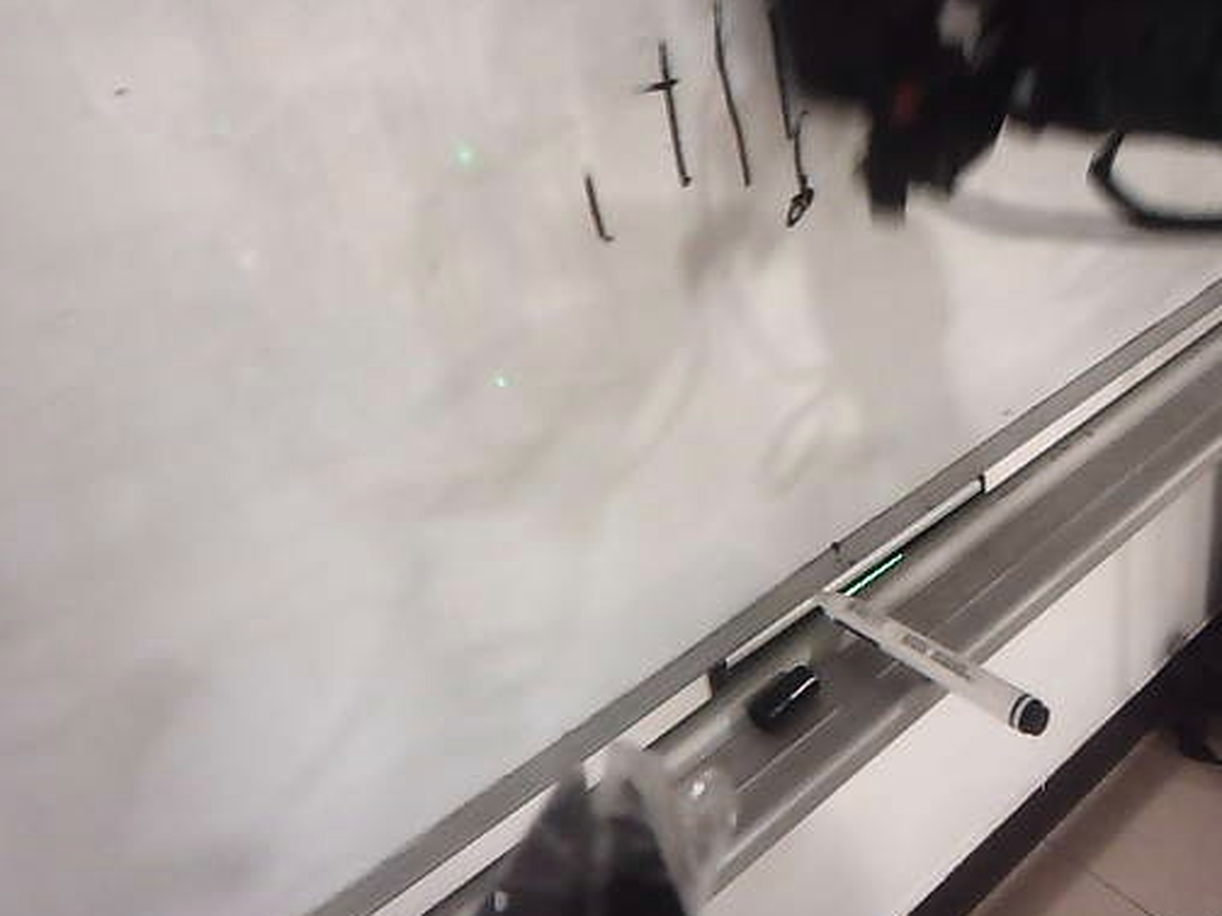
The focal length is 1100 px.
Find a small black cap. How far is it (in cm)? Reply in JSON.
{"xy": [785, 700], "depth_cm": 49.7}
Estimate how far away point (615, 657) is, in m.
0.459
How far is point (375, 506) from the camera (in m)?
0.358
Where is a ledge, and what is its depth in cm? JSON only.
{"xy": [1116, 487], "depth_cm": 59.6}
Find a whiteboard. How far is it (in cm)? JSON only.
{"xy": [266, 394], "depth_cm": 32.0}
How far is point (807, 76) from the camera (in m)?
0.402
